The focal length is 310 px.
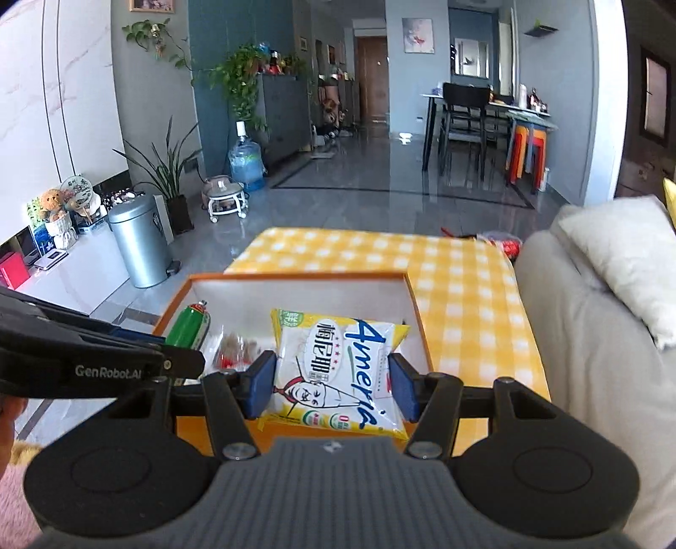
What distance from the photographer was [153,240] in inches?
49.78

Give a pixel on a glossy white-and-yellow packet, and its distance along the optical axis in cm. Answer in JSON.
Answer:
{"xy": [338, 372], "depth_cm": 13.5}

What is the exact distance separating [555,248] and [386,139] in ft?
12.875

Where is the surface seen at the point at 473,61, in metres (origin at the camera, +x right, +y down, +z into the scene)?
(2.062, -3.304, 3.461)

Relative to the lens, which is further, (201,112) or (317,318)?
(201,112)

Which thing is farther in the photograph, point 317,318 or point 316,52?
point 316,52

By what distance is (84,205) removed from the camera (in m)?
1.188

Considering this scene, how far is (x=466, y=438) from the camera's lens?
30.3 cm

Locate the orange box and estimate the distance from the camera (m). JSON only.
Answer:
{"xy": [416, 315], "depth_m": 0.326}

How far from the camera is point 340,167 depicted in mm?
2879

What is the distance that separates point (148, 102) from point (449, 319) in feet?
6.930

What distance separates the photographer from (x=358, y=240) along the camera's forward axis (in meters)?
0.700

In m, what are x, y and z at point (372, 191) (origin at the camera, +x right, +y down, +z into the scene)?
(0.282, -0.687, 2.245)

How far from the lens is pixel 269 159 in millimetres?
2650

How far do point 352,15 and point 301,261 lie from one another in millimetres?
5471

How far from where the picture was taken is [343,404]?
12.7 centimetres

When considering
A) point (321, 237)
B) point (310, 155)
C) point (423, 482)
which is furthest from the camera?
point (310, 155)

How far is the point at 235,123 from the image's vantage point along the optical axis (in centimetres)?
237.6

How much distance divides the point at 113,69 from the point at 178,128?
0.724 m
